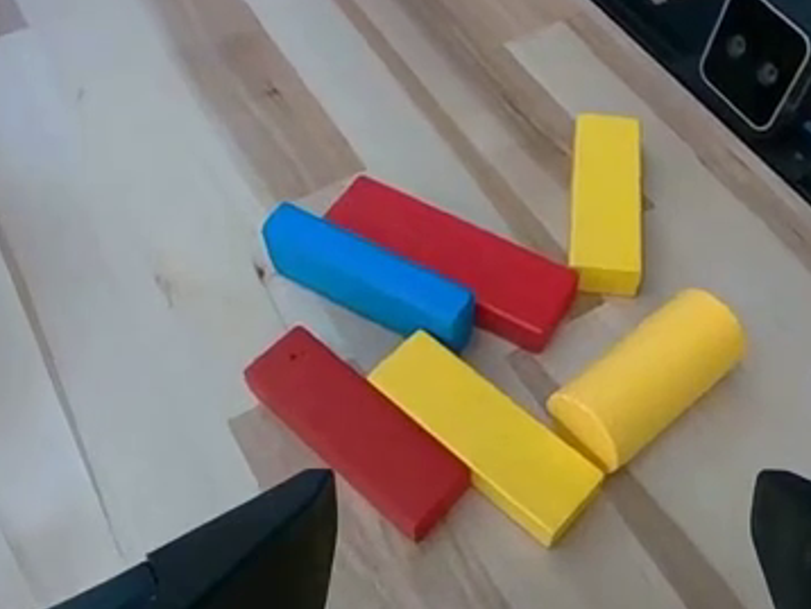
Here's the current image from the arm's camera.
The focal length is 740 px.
[request] Suppose this picture is shown in a mirrored, selfie-style preview. Does the blue block @ (347, 268) appear on the right or left side of the yellow cylinder @ (669, 361)?
[reply] Right.
[request] Is the red block @ (517, 281) the wrong answer to 'which is more to the left in this image, the red block @ (517, 281) or the yellow cylinder @ (669, 361)?'
[reply] No.
[request] If you subtract the horizontal image position of the red block @ (517, 281) from that of the blue block @ (347, 268), measured from the left edge, is the result positive?
[reply] No.
[request] Using screen coordinates where y increases downward, is the dy needed to move a cursor from the blue block @ (347, 268) to the yellow cylinder @ (669, 361) positive or negative?
[reply] Positive.
